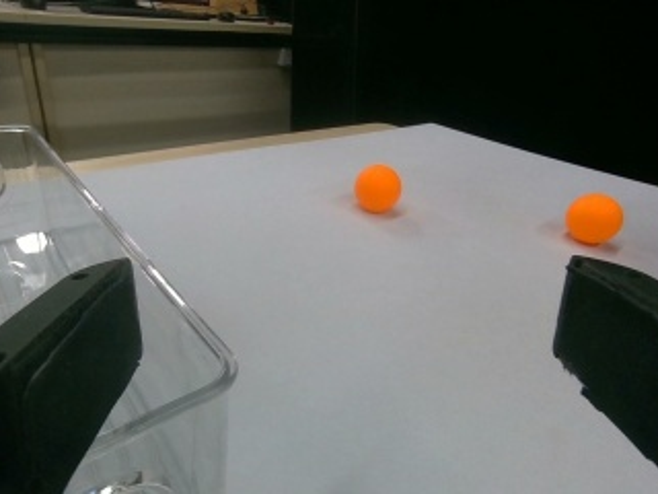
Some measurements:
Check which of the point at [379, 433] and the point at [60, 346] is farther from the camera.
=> The point at [379, 433] sits farther back.
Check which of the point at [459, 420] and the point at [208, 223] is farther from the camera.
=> The point at [208, 223] sits farther back.
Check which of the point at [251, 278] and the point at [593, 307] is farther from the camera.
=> The point at [251, 278] sits farther back.
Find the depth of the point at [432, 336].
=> 0.249 m, roughly.
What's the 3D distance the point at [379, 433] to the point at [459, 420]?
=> About 0.038 m apart.
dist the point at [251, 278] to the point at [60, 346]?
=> It's about 0.216 m.
